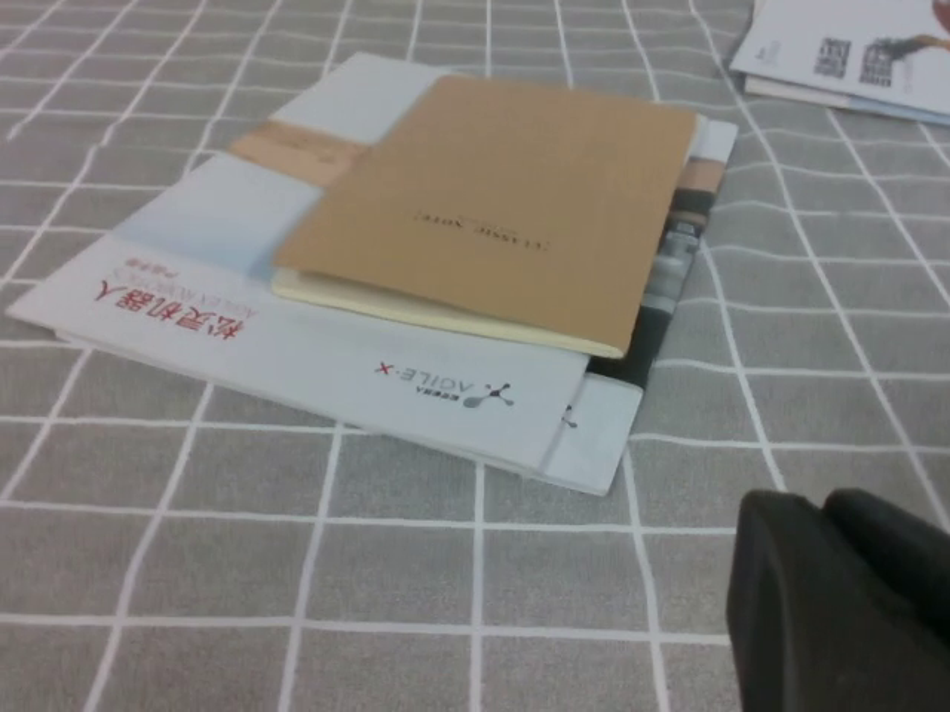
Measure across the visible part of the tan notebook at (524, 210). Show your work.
Physical span ~ 14.5 cm
Edges: (338, 178), (660, 235)
Apparent span = sqrt((660 - 338)**2 + (235 - 178)**2) = 327 px
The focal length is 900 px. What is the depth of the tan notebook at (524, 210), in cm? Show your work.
Distance = focal length * physical span / apparent span = 900 * 14.5 / 327 = 39.9 cm
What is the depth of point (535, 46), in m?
0.572
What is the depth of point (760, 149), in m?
0.470
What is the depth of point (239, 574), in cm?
26.2
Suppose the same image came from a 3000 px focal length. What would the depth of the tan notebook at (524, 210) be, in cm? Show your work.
Distance = focal length * physical span / apparent span = 3000 * 14.5 / 327 = 133.0 cm
